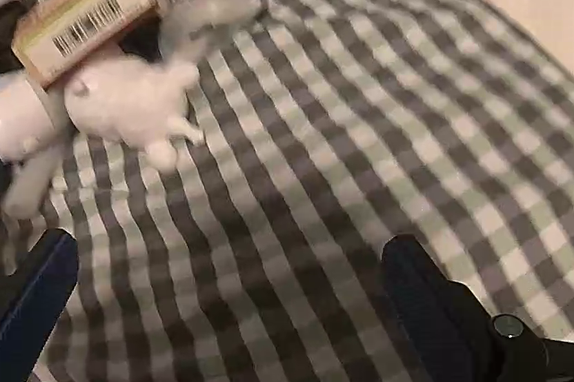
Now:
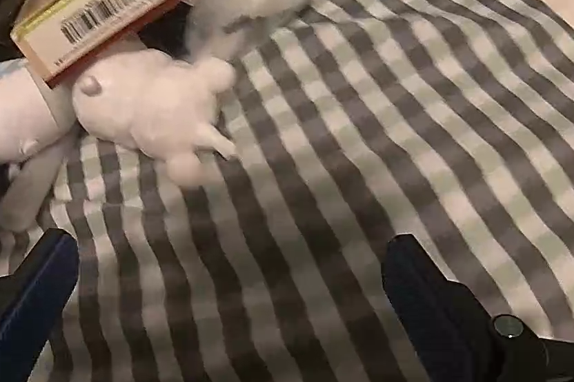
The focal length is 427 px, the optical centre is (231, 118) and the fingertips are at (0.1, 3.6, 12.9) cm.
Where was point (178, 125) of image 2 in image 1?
[154, 119]
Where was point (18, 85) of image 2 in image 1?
[18, 94]
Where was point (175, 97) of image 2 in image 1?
[151, 95]
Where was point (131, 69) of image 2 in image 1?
[113, 74]
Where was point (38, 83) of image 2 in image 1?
[36, 89]
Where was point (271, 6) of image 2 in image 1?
[230, 15]
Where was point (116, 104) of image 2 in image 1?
[102, 104]
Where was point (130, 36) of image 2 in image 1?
[111, 46]
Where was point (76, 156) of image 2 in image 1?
[70, 152]
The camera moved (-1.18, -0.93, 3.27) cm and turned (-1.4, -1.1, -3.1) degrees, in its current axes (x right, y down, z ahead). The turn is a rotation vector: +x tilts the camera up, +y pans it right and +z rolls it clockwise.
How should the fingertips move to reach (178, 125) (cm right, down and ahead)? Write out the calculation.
Same point in image 1: (154, 119)
Lens distortion: small
Corrected for the turn = (154, 119) rotated by (1.4, 1.1, 3.1) degrees = (163, 105)
Disparity in y = 105 - 125 = -20 px
Pixels from centre = 105 - 118 = -13 px
Depth = (focal length * move down - pixels from centre * move ahead) / disparity = (427 * (-0.93) - (-13) * 3.27) / (-20) = (-397.11 - (-42.51)) / (-20) = -354.6 / (-20) = 17.7 cm
Right of the camera = (x - centre x) * depth / focal length = (178 - 231) * 17.7 / 427 = -2.2 cm
Down from the camera = (y - centre y) * depth / focal length = (125 - 118) * 17.7 / 427 = 0.3 cm
From the fingertips = (right, down, depth) - fingertips = (-2.2, 0.3, 17.7) - (0.1, 3.6, 12.9) = (-2.3, -3.3, 4.8) cm
Would closing now pinch that exact spot? no
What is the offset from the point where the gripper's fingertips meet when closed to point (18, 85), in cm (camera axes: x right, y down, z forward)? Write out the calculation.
Same point in image 1: (18, 94)
Lens distortion: too large to triangulate
Estimated depth: about 18.9 cm
Right of the camera: about -10.4 cm
Down from the camera: about -1.6 cm
From the fingertips = (right, down, depth) - fingertips = (-10.4, -1.6, 18.9) - (0.1, 3.6, 12.9) = (-10.5, -5.2, 6.0) cm
Would closing now pinch that exact spot? no
